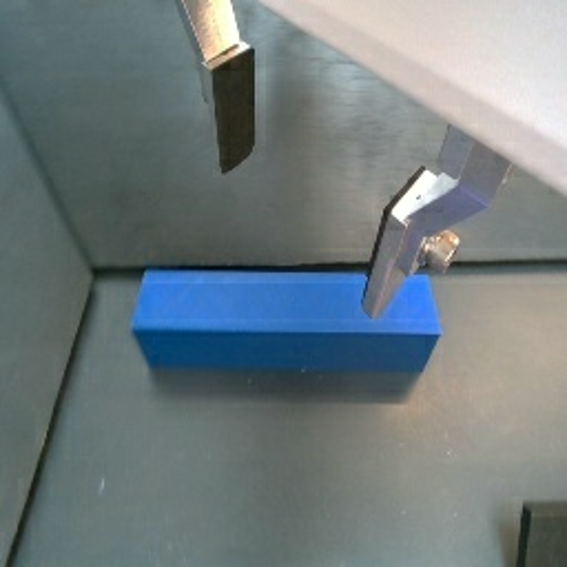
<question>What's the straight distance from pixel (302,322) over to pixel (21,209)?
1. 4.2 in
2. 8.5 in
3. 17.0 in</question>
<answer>2.</answer>
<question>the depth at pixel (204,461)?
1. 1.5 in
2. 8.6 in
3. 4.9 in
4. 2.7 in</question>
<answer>2.</answer>
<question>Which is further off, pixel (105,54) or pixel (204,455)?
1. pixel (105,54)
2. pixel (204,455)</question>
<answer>1.</answer>
